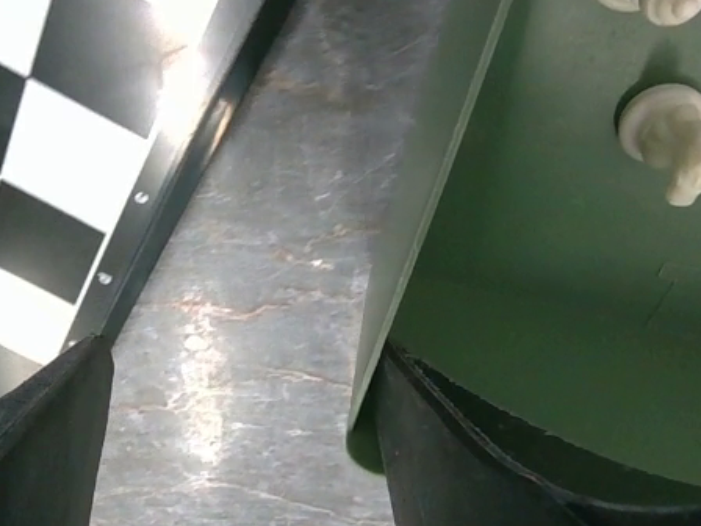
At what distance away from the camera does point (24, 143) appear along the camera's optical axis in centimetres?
15.9

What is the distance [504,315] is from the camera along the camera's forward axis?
0.184m

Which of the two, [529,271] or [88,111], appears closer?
[88,111]

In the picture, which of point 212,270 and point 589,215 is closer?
point 589,215

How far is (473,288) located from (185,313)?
8.9cm

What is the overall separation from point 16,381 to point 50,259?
0.060 meters

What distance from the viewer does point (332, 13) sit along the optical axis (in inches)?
6.03

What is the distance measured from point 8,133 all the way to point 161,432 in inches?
5.23

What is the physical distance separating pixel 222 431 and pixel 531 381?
0.122 metres

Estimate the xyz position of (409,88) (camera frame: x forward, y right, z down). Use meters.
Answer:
(0.162, 0.013, -0.041)

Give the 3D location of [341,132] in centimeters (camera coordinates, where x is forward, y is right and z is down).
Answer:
(17.0, -0.3, -3.2)

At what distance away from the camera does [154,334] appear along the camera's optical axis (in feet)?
0.713

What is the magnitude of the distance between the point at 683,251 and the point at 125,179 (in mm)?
139

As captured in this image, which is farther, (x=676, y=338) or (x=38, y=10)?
(x=676, y=338)

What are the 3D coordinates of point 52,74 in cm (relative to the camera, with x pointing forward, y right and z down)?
(14.8, -6.9, -4.4)

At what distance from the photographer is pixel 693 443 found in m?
0.165

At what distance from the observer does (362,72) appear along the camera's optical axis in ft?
0.527

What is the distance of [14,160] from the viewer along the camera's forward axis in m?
0.163

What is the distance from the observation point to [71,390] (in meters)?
0.108

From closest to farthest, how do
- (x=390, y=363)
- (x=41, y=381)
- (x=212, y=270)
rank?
(x=41, y=381) < (x=390, y=363) < (x=212, y=270)

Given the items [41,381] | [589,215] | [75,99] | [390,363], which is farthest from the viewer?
[589,215]

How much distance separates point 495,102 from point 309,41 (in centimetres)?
4.5

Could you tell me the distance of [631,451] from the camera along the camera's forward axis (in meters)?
0.159
